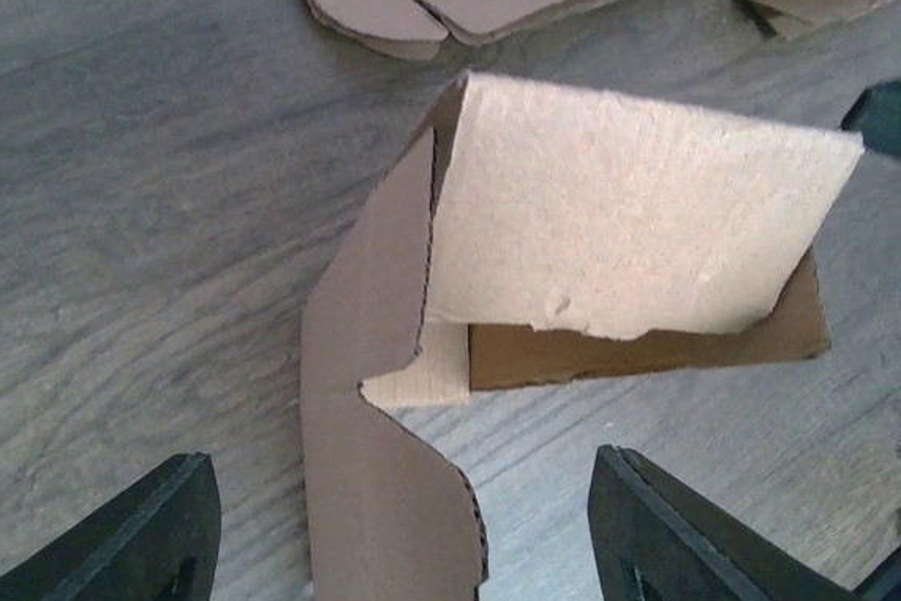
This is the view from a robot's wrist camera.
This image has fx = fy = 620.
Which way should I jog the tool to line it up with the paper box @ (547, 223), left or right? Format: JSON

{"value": "right"}

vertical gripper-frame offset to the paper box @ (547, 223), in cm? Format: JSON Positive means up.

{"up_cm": 2.8}

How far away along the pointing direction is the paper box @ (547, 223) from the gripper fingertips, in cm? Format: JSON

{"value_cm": 3.9}

